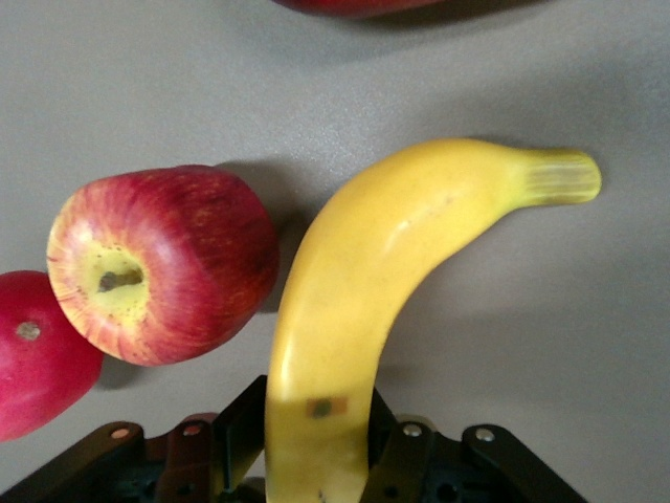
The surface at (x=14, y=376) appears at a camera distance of 16.5 centimetres.
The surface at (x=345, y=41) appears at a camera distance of 14.6 centimetres.
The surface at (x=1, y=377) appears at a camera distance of 16.3 centimetres.
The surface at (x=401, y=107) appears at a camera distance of 14.6 centimetres.
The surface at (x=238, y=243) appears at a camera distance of 13.2 centimetres.
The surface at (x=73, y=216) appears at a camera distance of 12.2 centimetres.
